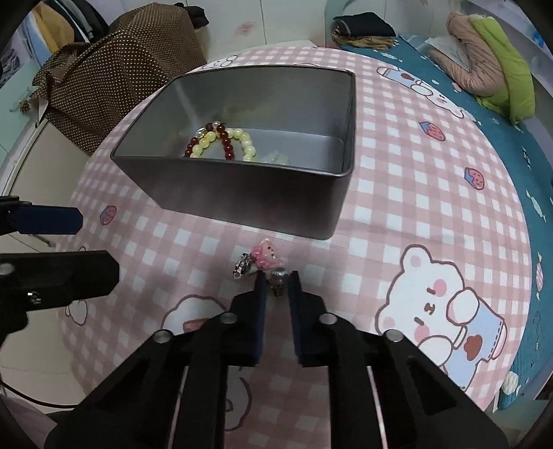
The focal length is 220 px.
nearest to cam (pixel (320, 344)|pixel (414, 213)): pixel (320, 344)
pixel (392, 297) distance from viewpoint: 4.6 in
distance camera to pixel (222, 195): 4.4 in
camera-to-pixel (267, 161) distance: 6.5 in
